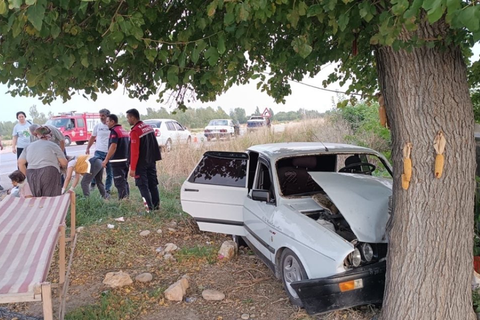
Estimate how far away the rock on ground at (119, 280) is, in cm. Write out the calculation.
Opposite edges: (102, 282), (132, 279)
Actual size ~ 31.9 cm
Apparent size = sqrt((132 - 102)**2 + (282 - 279)**2) = 30 px
Focal length ~ 390 px
Depth = focal length * actual size / apparent size = 390 * 31.9 / 30 = 414.7 cm
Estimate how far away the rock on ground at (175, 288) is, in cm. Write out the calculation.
Opposite edges: (165, 298), (188, 280)
Actual size ~ 28.7 cm
Apparent size = sqrt((188 - 165)**2 + (298 - 280)**2) = 29 px
Depth = focal length * actual size / apparent size = 390 * 28.7 / 29 = 386.0 cm
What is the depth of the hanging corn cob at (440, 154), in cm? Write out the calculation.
Opposite edges: (440, 130), (436, 178)
Actual size ~ 33.1 cm
Apparent size = sqrt((440 - 436)**2 + (178 - 130)**2) = 48 px
Depth = focal length * actual size / apparent size = 390 * 33.1 / 48 = 268.9 cm
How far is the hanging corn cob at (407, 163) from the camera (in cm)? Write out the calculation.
Opposite edges: (408, 142), (406, 189)
Actual size ~ 33.8 cm
Apparent size = sqrt((408 - 406)**2 + (189 - 142)**2) = 47 px
Depth = focal length * actual size / apparent size = 390 * 33.8 / 47 = 280.5 cm
